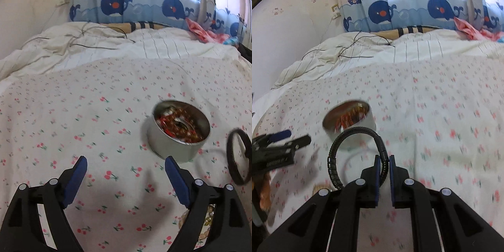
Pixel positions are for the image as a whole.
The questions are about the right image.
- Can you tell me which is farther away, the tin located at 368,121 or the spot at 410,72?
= spot at 410,72
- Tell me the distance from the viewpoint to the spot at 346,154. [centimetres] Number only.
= 20.2
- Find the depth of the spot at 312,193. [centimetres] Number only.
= 16.3
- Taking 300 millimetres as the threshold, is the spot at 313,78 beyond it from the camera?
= yes
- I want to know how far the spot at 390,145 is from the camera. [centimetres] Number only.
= 18.4
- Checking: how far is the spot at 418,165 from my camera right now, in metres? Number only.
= 0.138
